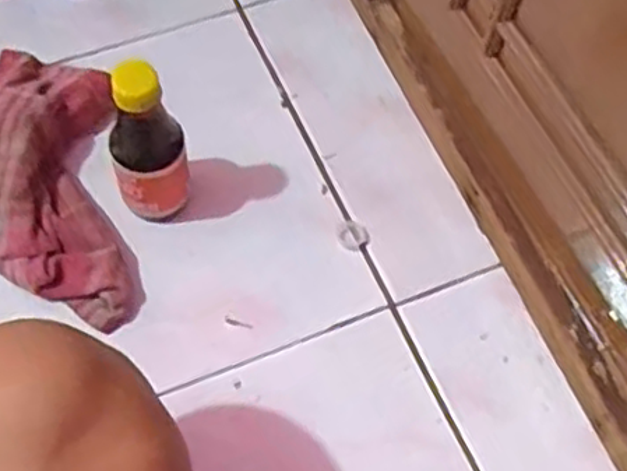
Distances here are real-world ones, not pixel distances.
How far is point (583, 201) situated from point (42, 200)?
0.382m

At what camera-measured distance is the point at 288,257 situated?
25.31 inches

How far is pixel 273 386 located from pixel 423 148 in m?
0.216

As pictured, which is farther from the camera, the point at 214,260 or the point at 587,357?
the point at 214,260

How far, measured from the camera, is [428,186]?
2.135ft

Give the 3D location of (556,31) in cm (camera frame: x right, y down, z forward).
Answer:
(16.2, -13.6, 58.3)

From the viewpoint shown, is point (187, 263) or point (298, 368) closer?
point (298, 368)

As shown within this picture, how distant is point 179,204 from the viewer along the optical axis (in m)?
0.640

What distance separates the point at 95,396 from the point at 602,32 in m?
0.425

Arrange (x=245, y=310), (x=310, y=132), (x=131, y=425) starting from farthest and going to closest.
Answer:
(x=310, y=132), (x=245, y=310), (x=131, y=425)

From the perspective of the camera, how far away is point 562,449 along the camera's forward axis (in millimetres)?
588

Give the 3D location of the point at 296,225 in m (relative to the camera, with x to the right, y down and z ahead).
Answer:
(-0.013, -0.007, 0.657)

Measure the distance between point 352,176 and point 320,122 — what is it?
6.3 cm

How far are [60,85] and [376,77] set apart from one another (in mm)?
254

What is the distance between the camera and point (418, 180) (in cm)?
65.3

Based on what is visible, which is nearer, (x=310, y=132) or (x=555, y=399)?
(x=555, y=399)

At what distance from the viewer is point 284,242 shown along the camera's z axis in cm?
65.1

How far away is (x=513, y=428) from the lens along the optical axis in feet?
1.958

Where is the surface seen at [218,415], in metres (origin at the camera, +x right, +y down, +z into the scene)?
(-0.065, 0.123, 0.578)

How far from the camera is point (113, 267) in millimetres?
597

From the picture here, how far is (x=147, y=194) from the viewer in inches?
24.32

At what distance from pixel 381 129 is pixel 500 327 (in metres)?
0.178

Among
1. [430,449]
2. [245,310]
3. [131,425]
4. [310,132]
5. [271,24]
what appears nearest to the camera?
[131,425]
